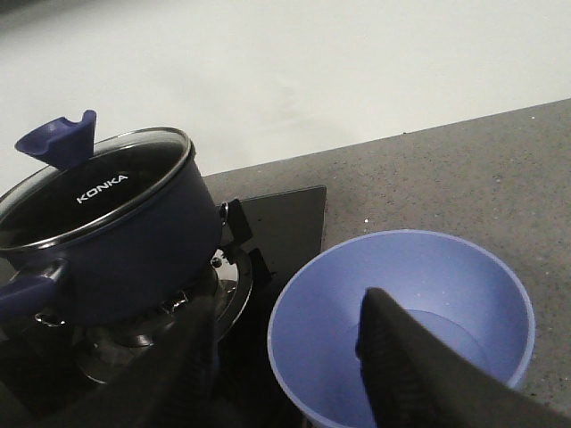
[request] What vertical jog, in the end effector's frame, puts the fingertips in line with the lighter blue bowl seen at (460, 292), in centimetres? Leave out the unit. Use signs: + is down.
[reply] 9.0
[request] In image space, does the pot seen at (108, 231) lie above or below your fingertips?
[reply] above
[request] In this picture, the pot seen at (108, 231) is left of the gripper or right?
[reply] left
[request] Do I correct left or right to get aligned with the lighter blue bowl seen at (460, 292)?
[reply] right
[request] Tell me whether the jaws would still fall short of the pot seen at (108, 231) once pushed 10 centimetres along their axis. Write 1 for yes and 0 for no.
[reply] 1
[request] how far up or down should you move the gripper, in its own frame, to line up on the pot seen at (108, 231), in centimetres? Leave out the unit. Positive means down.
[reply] 4.8
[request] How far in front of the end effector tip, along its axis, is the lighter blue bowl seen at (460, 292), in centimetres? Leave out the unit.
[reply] 15.9
